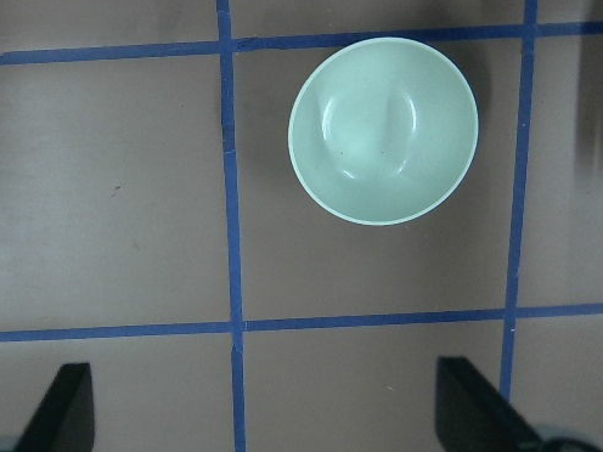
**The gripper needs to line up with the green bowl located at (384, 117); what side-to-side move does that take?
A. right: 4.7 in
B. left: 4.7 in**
A

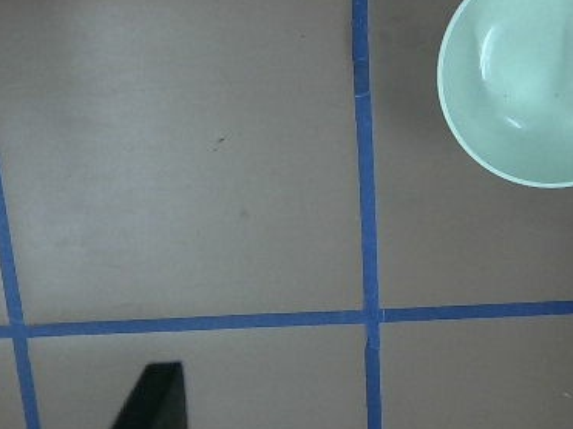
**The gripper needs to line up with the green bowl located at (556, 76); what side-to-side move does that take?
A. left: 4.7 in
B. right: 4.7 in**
B

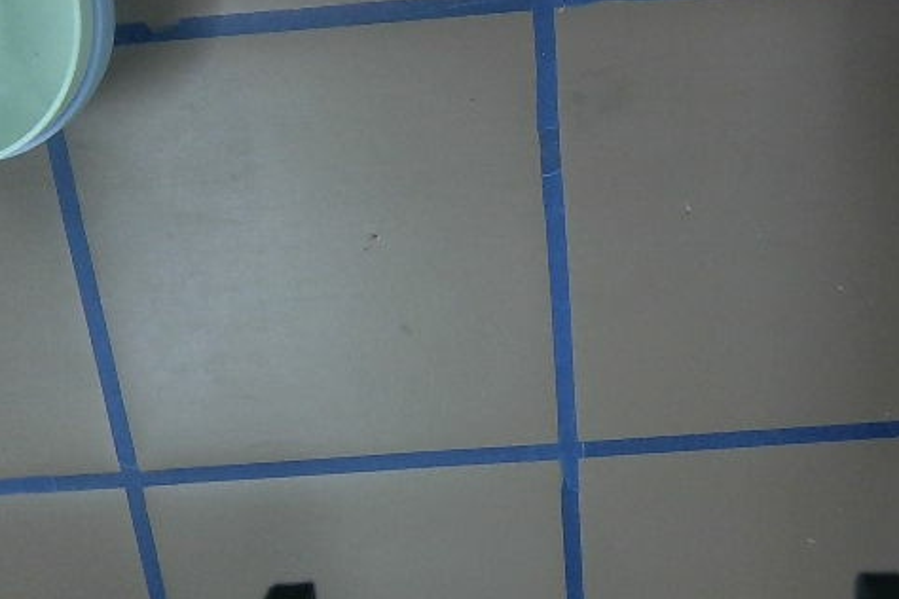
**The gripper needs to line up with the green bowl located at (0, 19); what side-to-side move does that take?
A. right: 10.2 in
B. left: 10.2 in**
B

